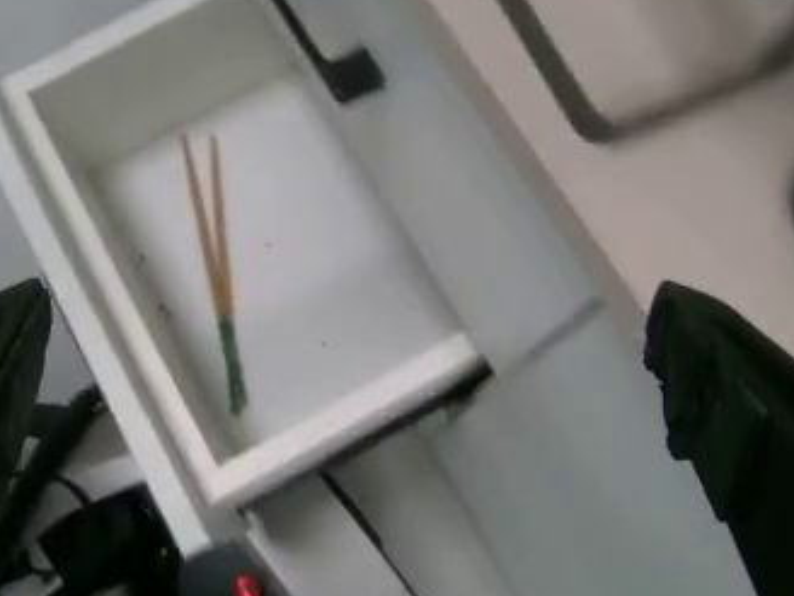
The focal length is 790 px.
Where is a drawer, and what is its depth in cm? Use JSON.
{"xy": [192, 71], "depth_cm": 60.0}
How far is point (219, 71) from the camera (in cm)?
61.3
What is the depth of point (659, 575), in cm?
35.9
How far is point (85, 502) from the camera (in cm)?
75.4
